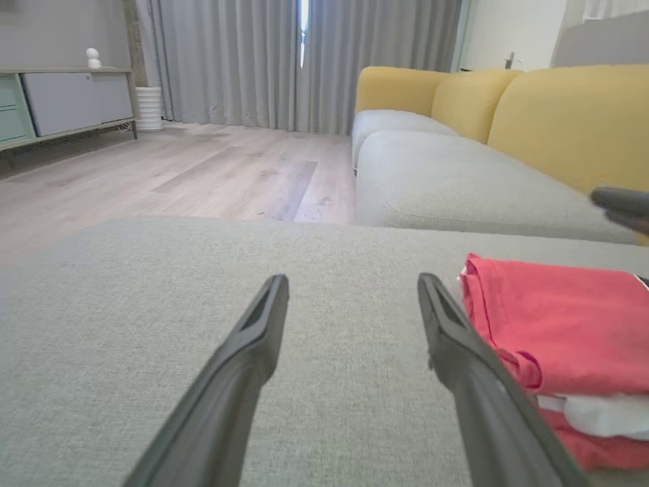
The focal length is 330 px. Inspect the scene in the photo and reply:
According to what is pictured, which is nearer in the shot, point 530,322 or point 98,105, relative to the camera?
point 530,322

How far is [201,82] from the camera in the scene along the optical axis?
3509 mm

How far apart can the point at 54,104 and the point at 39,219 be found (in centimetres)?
100.3

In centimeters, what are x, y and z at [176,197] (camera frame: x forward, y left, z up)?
(157.6, 67.9, 20.9)

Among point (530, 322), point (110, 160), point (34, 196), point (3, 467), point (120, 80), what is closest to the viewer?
point (3, 467)

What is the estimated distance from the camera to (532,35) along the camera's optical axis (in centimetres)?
173.6

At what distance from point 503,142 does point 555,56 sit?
621mm

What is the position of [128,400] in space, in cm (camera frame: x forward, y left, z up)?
(19.4, 11.5, -9.2)

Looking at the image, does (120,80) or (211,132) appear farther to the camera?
(211,132)

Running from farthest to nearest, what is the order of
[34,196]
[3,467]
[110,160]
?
[110,160]
[34,196]
[3,467]

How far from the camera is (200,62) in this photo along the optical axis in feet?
11.281

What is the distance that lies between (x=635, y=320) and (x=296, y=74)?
368.0 cm

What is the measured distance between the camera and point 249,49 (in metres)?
3.349

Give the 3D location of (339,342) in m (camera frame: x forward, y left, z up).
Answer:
(0.235, -0.011, -0.072)

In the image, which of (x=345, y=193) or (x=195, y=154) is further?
(x=195, y=154)

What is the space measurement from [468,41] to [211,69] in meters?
2.464

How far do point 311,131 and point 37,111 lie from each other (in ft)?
7.618

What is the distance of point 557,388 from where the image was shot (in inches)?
6.14

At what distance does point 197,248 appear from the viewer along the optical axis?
0.365 m

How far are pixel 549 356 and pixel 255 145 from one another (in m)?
2.832

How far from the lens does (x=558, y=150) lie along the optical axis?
971mm

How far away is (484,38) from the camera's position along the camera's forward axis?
2.406 metres

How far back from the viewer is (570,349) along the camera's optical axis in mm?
187
